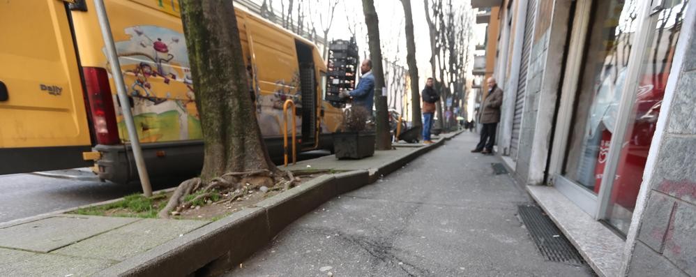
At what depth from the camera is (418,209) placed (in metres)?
3.24

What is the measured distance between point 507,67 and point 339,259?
282 inches

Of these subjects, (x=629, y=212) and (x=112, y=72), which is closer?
(x=629, y=212)

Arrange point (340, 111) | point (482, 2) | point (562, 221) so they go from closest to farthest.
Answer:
point (562, 221), point (340, 111), point (482, 2)

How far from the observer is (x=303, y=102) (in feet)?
20.6

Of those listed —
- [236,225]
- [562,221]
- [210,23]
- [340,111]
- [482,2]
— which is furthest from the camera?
[482,2]

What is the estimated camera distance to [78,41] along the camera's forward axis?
298 cm

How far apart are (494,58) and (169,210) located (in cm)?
1585

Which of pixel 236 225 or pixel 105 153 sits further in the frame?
pixel 105 153

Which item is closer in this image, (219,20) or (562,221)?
(562,221)

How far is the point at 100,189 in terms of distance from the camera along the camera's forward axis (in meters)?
4.06

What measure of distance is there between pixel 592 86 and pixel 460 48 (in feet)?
87.8

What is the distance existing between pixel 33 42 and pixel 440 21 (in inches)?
758

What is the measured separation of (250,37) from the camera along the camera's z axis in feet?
15.1

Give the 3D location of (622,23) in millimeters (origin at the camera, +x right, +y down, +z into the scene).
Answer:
(2573, -1079, 2783)

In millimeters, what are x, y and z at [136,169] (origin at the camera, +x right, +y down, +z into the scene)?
(-2279, 338, 3195)

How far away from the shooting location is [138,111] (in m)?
3.31

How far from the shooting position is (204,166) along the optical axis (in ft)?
10.6

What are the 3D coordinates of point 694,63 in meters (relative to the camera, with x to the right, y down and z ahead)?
(1.48, -0.32, 1.27)

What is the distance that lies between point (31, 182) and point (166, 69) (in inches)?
120

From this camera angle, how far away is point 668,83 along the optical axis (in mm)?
1485

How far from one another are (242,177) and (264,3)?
14.6 meters

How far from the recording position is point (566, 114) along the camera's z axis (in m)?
3.43
